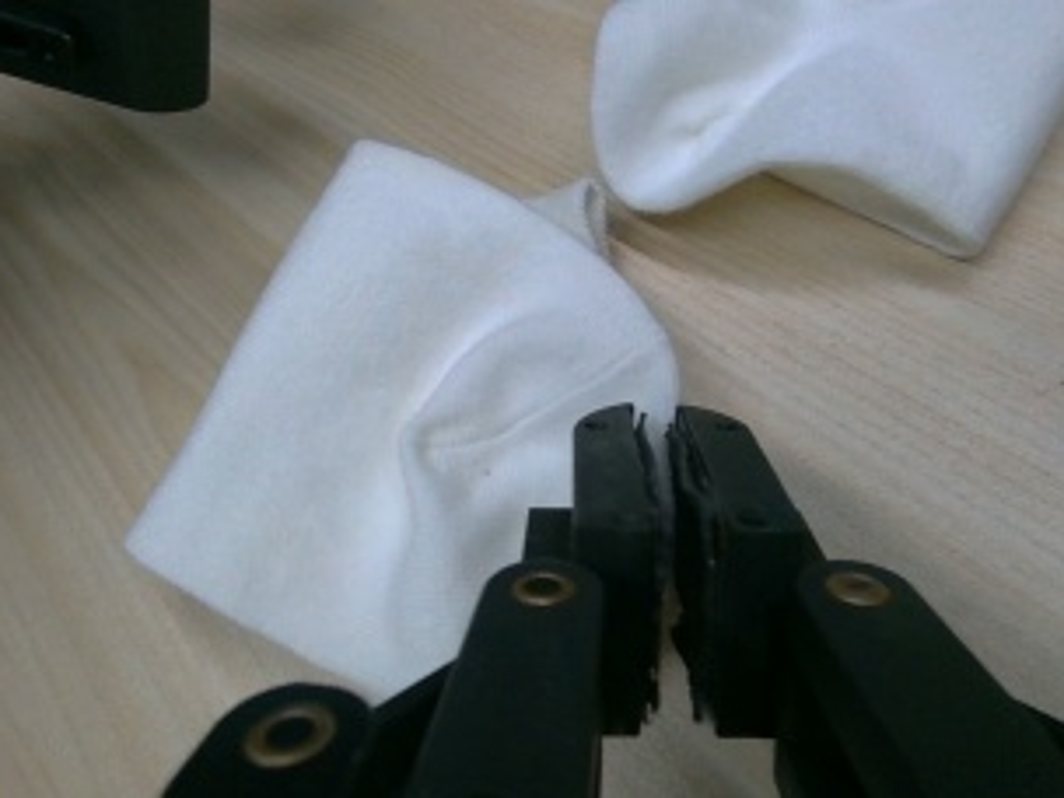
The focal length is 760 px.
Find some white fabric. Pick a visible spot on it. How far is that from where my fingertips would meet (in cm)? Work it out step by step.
Where the fingertips would meet: at (646, 463), depth ≈ 11.2 cm
White fabric: at (890, 99), depth ≈ 12.2 cm
Forward = object depth - fingertip depth = 12.2 - 11.2 = 1.0 cm
Right of the fingertips ≈ 4.0 cm
Down from the fingertips ≈ -5.8 cm
Straight-line distance = sqrt(forward^2 + right^2 + down^2) = sqrt(1.0^2 + 4.0^2 + (-5.8)^2) = 7.1 cm
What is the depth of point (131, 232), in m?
0.18
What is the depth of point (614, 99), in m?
0.13
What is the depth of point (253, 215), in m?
0.17
